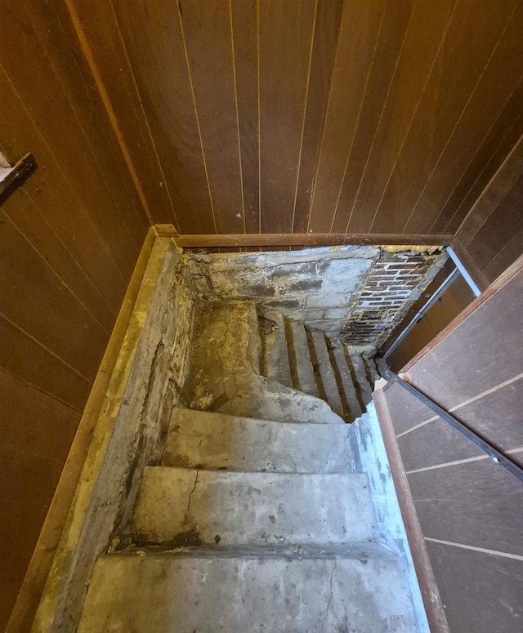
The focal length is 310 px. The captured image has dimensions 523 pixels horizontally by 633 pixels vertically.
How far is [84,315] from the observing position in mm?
1229

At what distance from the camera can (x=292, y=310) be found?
118 inches

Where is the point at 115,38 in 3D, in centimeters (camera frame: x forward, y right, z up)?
(118, -55, 104)

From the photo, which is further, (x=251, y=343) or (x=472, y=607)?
(x=251, y=343)

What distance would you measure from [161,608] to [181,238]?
71.6 inches

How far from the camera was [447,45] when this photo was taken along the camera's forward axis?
1212mm

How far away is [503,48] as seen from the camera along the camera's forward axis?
48.6 inches

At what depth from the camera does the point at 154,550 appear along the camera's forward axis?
1.34m

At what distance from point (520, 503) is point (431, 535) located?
1.62ft

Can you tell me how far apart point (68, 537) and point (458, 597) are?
48.7 inches

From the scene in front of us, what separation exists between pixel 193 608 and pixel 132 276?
1.45m

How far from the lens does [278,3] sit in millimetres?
1095

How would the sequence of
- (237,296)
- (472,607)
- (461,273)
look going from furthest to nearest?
(237,296), (461,273), (472,607)

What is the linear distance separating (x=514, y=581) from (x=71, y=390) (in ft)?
4.51

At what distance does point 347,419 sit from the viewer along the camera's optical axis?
2.91 metres

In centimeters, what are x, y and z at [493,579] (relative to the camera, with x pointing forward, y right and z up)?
(77, 57, -64)

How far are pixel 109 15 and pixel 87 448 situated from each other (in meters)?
1.58

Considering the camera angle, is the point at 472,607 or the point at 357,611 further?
the point at 357,611

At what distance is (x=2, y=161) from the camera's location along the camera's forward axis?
88 centimetres

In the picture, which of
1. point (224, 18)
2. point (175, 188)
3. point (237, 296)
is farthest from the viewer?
point (237, 296)

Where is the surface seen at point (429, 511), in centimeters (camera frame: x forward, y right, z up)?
(107, 57, -67)

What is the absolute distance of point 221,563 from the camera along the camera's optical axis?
125 cm
